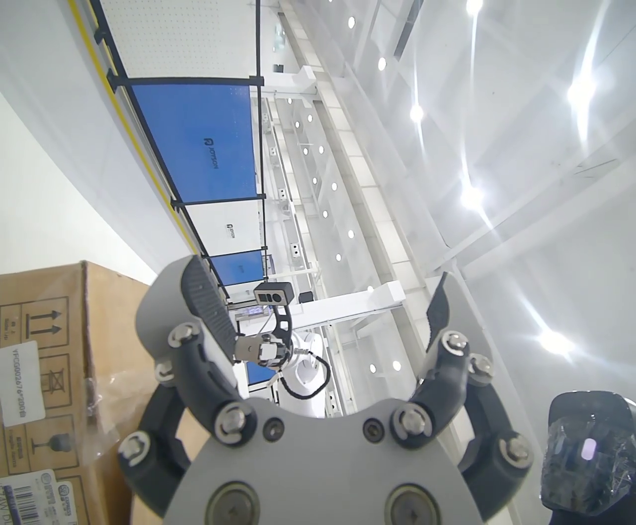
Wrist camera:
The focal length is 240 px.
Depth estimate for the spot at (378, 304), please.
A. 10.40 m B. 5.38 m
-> B.
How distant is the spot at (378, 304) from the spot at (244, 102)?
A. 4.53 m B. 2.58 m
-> A.
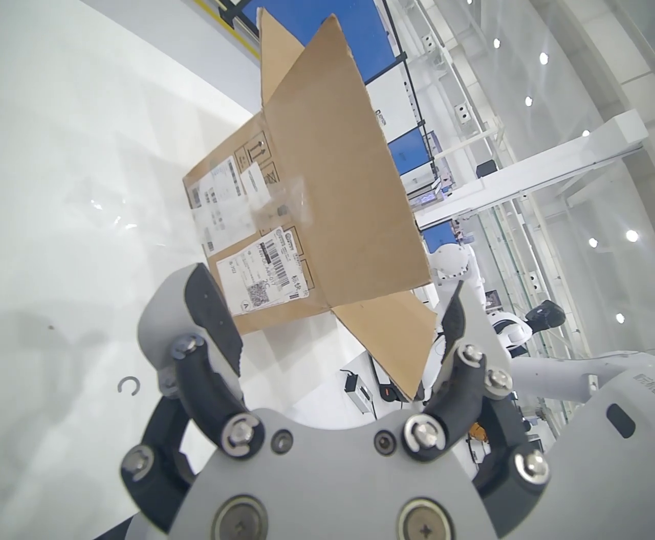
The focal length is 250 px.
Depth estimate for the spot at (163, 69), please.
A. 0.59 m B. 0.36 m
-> B.
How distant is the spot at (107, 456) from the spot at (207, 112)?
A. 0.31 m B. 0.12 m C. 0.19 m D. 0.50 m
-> D.
